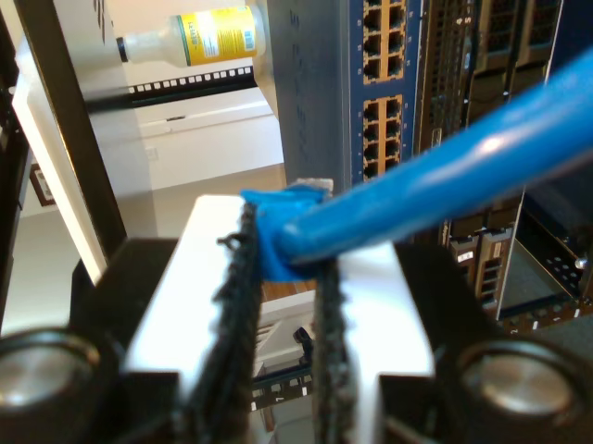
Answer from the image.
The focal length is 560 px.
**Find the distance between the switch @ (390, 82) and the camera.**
approximately 36.4 centimetres

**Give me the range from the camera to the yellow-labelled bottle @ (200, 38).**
approximately 84.2 centimetres

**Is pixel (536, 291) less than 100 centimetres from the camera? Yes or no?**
yes

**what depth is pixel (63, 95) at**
approximately 29.4 centimetres

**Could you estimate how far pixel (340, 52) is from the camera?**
approximately 36.0 centimetres

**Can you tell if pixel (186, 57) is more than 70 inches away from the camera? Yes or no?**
no

